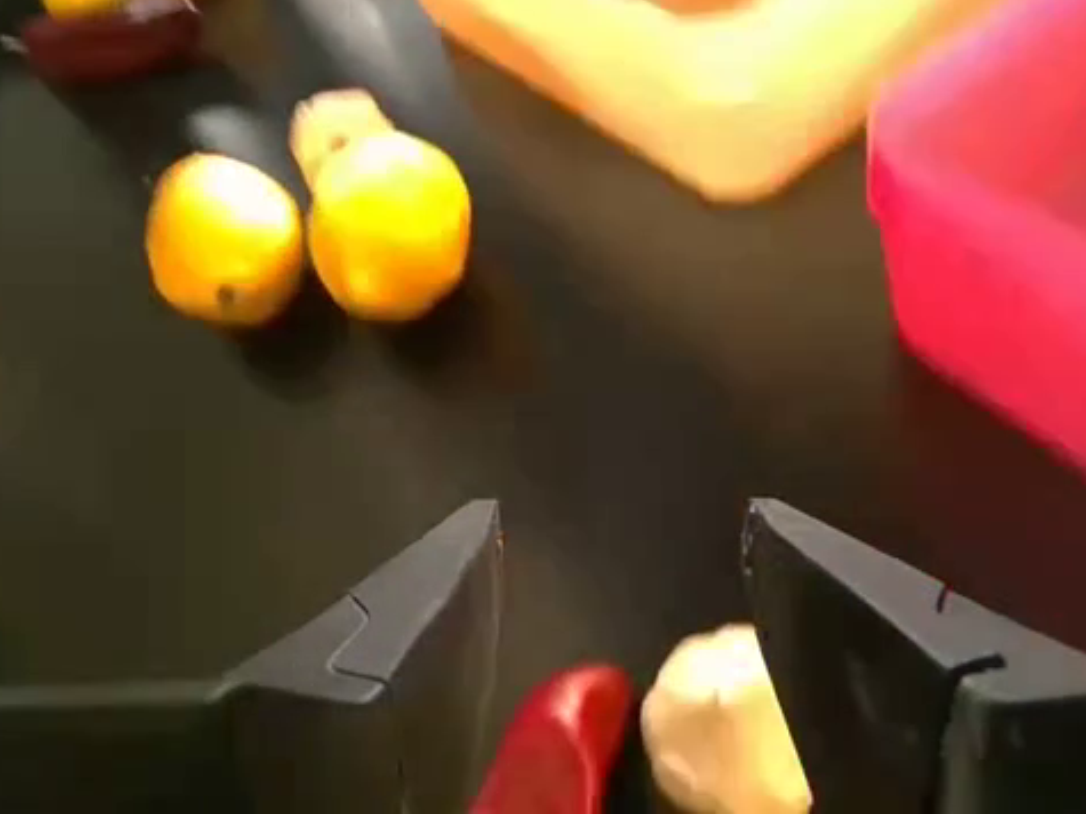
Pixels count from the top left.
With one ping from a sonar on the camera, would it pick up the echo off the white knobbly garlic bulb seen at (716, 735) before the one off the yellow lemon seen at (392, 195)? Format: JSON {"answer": "yes"}
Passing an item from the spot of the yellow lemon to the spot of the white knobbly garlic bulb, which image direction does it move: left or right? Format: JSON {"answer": "right"}
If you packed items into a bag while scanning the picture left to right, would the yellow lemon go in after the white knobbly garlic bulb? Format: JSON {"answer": "no"}
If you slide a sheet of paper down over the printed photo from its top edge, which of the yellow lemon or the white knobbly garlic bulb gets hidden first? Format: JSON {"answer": "the yellow lemon"}
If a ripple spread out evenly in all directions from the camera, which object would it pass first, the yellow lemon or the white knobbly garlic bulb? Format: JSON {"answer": "the white knobbly garlic bulb"}
